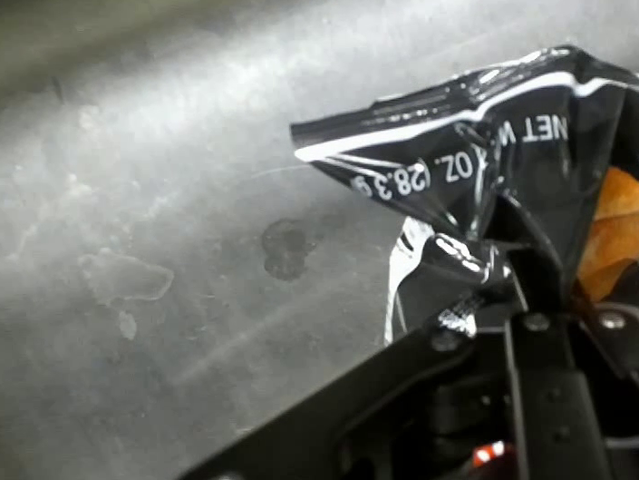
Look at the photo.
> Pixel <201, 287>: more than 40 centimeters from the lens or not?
no
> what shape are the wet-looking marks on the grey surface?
irregular, rounded blotches
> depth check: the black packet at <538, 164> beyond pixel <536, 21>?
no
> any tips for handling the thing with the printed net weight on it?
grip it gently so it doesn't tear or crush whatever is inside.
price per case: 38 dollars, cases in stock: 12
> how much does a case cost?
a case costs 38 dollars.
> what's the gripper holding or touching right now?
a shiny black packet
